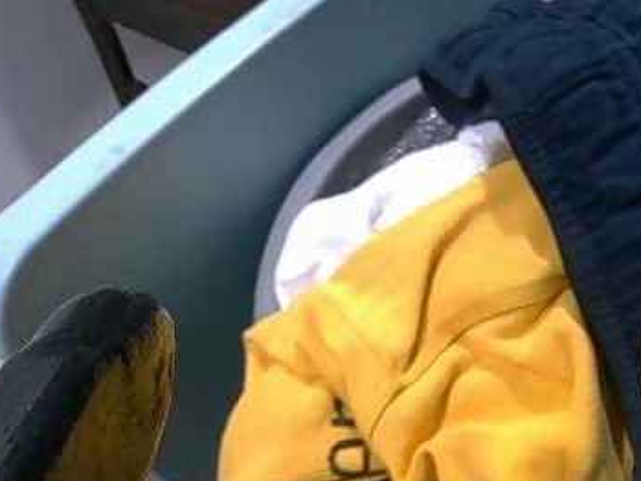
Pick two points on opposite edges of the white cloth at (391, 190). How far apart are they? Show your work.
True span ≈ 10.0 cm
Opposite edges: (275, 269), (485, 127)
Span in pixels = √((485 - 275)² + (269 - 127)²) = 254 px
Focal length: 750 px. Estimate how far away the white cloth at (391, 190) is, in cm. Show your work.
Distance = focal length · true span / span in pixels = 750 · 10.0 / 254 = 29.5 cm
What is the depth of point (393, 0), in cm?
37.3
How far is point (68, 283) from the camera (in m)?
0.286
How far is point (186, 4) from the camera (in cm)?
81.2
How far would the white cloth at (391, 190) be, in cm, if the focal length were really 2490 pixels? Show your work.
Distance = focal length · true span / span in pixels = 2490 · 10.0 / 254 = 98.0 cm
